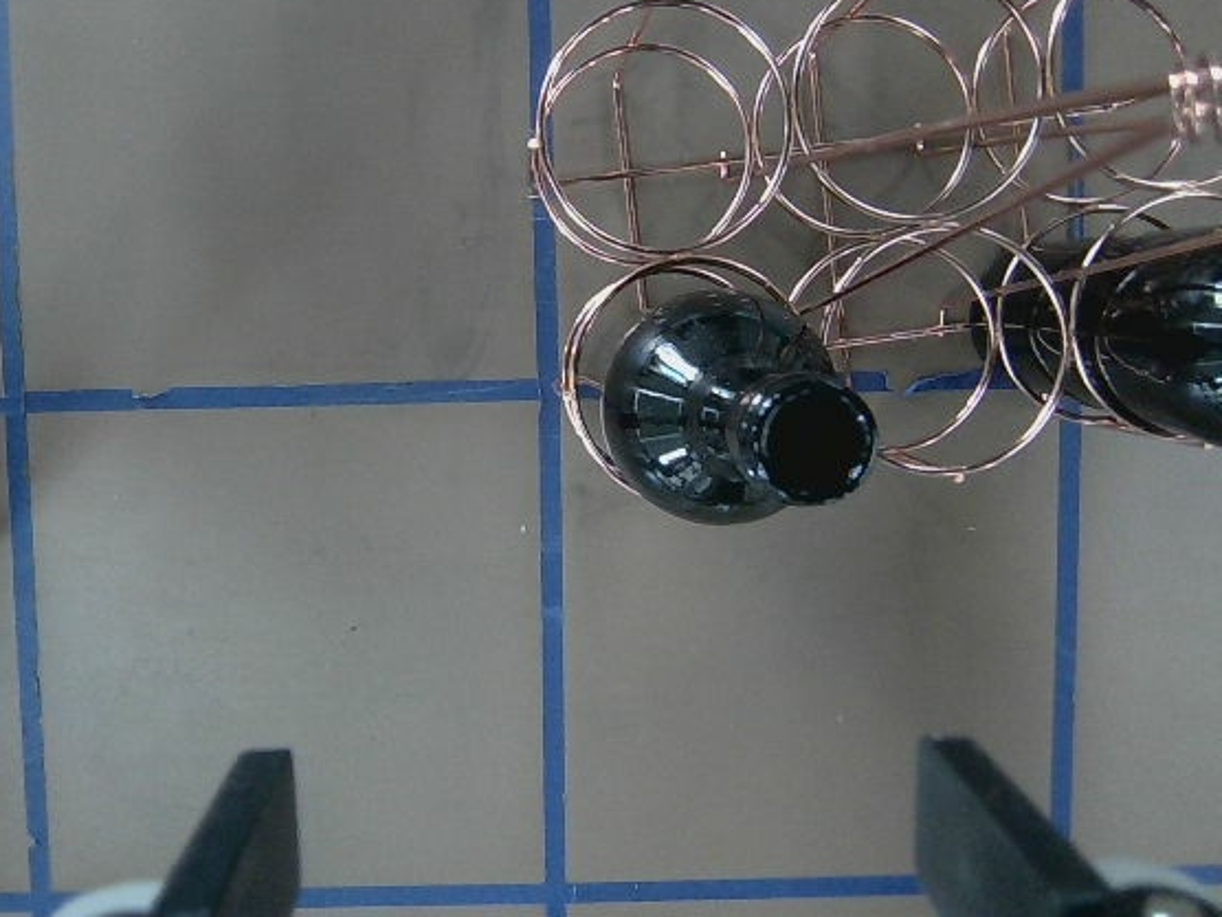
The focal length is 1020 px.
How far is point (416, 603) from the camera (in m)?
0.47
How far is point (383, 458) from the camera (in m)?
0.47
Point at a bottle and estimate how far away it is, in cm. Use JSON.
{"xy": [730, 421], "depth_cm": 23.2}
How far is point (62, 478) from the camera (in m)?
0.47
